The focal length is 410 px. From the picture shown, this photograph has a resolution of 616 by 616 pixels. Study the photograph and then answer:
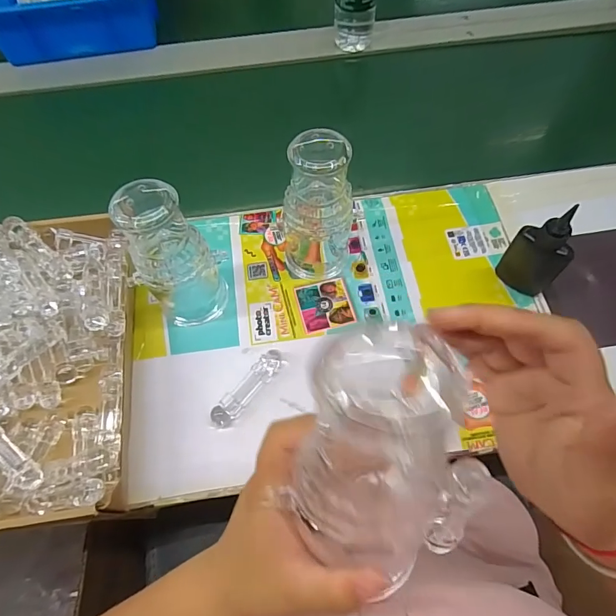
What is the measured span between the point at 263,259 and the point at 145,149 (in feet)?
1.538

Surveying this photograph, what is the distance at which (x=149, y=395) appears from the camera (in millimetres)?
445

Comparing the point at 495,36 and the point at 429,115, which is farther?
the point at 429,115

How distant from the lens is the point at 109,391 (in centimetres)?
41.0

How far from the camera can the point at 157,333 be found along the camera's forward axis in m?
0.472

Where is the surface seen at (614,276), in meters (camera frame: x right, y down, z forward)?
(0.375, -0.039, 0.505)

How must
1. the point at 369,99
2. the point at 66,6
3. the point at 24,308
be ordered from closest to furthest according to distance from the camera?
the point at 24,308, the point at 66,6, the point at 369,99

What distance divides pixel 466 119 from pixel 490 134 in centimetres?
6.2

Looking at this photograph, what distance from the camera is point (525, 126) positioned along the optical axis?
87.1 centimetres

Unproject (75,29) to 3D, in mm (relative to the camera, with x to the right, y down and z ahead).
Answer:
(-368, -440, 652)

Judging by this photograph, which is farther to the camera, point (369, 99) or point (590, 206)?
point (369, 99)

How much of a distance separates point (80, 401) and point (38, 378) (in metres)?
0.050

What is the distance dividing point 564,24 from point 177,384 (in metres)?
0.870

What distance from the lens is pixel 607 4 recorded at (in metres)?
0.732

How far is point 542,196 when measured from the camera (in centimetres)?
54.8

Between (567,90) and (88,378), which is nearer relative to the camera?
(88,378)

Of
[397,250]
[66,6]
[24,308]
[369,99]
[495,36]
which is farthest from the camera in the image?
[369,99]

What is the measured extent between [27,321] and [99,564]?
0.952 ft

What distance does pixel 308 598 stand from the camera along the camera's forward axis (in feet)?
0.658

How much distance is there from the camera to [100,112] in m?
0.753

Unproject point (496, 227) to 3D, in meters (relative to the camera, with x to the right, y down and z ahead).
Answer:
(0.240, -0.103, 0.526)

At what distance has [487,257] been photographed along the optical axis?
511 mm

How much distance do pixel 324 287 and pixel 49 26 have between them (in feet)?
1.992
